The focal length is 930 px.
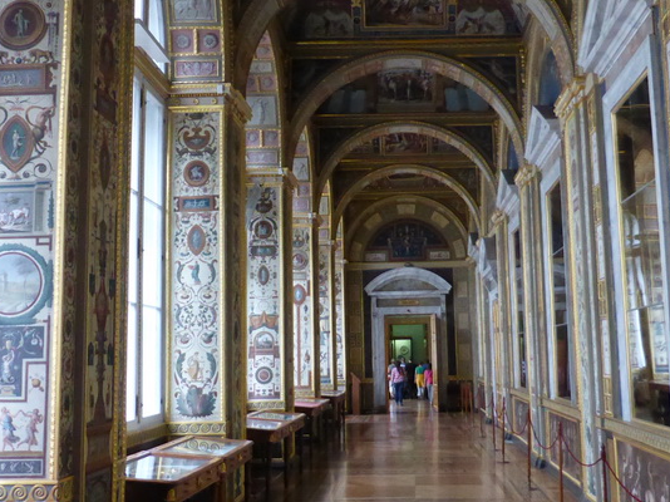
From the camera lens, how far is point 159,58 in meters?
10.3

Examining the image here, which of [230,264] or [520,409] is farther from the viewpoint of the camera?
[520,409]

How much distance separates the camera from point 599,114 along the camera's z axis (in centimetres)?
948

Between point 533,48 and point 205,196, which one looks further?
point 533,48

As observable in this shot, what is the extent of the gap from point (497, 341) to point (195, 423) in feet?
39.1

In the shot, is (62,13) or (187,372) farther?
(187,372)

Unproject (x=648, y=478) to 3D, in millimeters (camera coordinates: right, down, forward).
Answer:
(2732, 1982, 8085)

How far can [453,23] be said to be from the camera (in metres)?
14.9

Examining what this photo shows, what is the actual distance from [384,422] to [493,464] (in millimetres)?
10158

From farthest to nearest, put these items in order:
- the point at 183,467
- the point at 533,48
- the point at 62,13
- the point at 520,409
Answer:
1. the point at 520,409
2. the point at 533,48
3. the point at 183,467
4. the point at 62,13

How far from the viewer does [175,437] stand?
10.4m

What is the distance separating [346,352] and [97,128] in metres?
24.3

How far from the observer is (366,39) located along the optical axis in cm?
1505

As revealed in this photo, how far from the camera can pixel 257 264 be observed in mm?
14650

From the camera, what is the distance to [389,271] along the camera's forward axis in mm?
29856

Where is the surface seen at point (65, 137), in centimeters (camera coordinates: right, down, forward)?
(-160, -68, 561)

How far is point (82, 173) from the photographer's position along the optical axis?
5.87 metres

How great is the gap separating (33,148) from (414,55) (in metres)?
10.5

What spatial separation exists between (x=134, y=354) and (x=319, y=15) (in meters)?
7.52

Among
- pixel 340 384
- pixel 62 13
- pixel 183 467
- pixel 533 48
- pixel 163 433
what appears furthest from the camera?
pixel 340 384

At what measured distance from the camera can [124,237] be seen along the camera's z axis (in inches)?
260

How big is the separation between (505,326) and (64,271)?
14874 millimetres

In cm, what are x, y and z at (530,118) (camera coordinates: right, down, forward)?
(293, -199, 1375)
